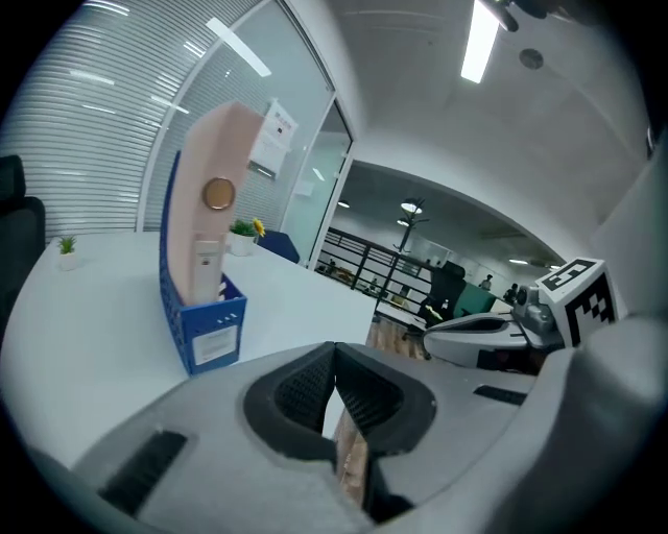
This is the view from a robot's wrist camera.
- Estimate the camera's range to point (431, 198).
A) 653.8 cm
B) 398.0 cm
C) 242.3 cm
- B
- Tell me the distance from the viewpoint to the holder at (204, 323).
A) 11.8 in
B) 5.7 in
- B
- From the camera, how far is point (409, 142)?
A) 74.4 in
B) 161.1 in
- A
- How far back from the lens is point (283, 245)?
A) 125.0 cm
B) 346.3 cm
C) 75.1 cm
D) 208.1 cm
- A
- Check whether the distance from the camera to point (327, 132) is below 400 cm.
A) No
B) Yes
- B
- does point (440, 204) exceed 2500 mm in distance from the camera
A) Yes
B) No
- A
